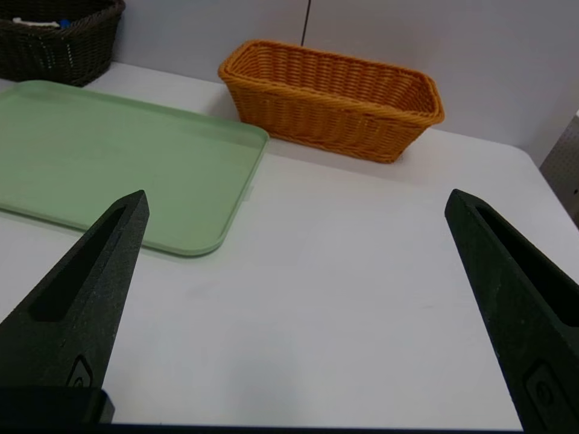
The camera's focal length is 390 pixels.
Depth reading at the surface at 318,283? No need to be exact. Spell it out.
thirty-five centimetres
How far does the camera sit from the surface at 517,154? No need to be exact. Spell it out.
sixty-five centimetres
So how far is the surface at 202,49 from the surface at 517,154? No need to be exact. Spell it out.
fifty-five centimetres
